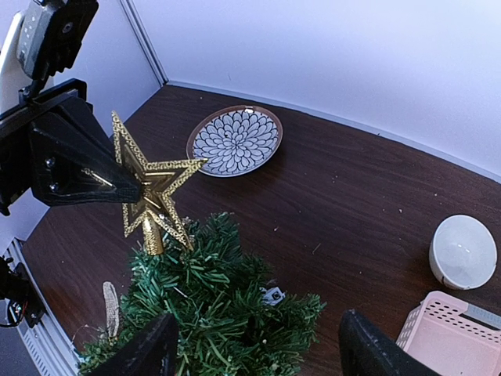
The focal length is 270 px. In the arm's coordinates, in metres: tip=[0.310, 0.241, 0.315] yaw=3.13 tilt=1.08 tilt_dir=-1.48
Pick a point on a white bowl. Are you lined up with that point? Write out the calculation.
White bowl: at (463, 254)
Going straight down, the gripper lands at: (284, 343)
Gap right in the picture ≈ 0.283 m
Gap up in the picture ≈ 0.097 m
Picture right, in the arm's axes = (cos(yaw), sin(yaw)) = (cos(3.13), sin(3.13)) = (-1.000, 0.012)
Picture up, in the arm's axes = (-sin(yaw), cos(yaw)) = (-0.012, -1.000)
Move = gap right * picture right + gap up * picture up = 0.283 * (-1.000, 0.012) + 0.097 * (-0.012, -1.000) = (-0.284, -0.094) m
New position = tip + move = (0.310, 0.241) + (-0.284, -0.094) = (0.026, 0.147) m
Distance to move = sqrt((-0.284)^2 + (-0.094)^2) = 0.299 m
Lined up (within 0.02 m)? 0.299 >= 0.02, so no
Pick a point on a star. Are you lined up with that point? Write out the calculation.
Star: at (153, 213)
Going straight down, the gripper lands at: (284, 343)
Gap right in the picture ≈ -0.069 m
Gap up in the picture ≈ 0.070 m
Picture right, in the arm's axes = (cos(yaw), sin(yaw)) = (cos(3.13), sin(3.13)) = (-1.000, 0.012)
Picture up, in the arm's axes = (-sin(yaw), cos(yaw)) = (-0.012, -1.000)
Move = gap right * picture right + gap up * picture up = -0.069 * (-1.000, 0.012) + 0.070 * (-0.012, -1.000) = (0.068, -0.071) m
New position = tip + move = (0.310, 0.241) + (0.068, -0.071) = (0.378, 0.170) m
Distance to move = sqrt(0.068^2 + (-0.071)^2) = 0.098 m
Lined up (within 0.02 m)? 0.098 >= 0.02, so no
